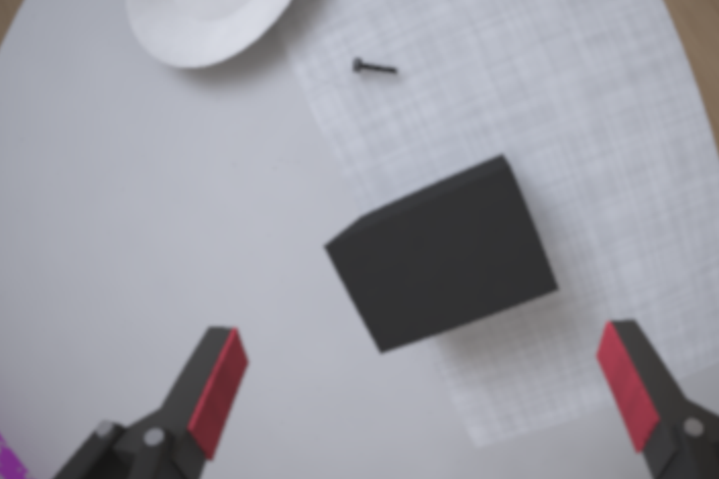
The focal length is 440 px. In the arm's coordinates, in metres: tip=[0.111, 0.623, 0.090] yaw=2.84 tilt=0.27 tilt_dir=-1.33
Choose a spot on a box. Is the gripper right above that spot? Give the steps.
Box: pixel (443, 257)
Spot straight below the gripper: (448, 252)
Error right in the image: about -0.003 m
Error up in the image: about -0.002 m
Image right, in the arm's axes = (cos(yaw), sin(yaw)) = (cos(2.84), sin(2.84)) = (-0.955, 0.297)
Image up, in the arm's axes = (-sin(yaw), cos(yaw)) = (-0.297, -0.955)
Move = error right * image right + error up * image up = -0.003 * (-0.955, 0.297) + (-0.002) * (-0.297, -0.955) = (0.003, 0.001) m
New position = tip + move = (0.111, 0.623) + (0.003, 0.001) = (0.114, 0.624) m
Length of the move = sqrt(0.003^2 + 0.001^2) = 0.003 m
Lined up (within 0.02 m)? 0.003 < 0.02, so yes
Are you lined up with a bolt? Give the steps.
Bolt: pixel (367, 66)
Spot straight below the gripper: (448, 252)
Error right in the image: about -0.054 m
Error up in the image: about 0.095 m
Image right, in the arm's axes = (cos(yaw), sin(yaw)) = (cos(2.84), sin(2.84)) = (-0.955, 0.297)
Image up, in the arm's axes = (-sin(yaw), cos(yaw)) = (-0.297, -0.955)
Move = error right * image right + error up * image up = -0.054 * (-0.955, 0.297) + 0.095 * (-0.297, -0.955) = (0.023, -0.107) m
New position = tip + move = (0.111, 0.623) + (0.023, -0.107) = (0.134, 0.516) m
Length of the move = sqrt(0.023^2 + (-0.107)^2) = 0.109 m
Lined up (within 0.02 m)? 0.109 >= 0.02, so no
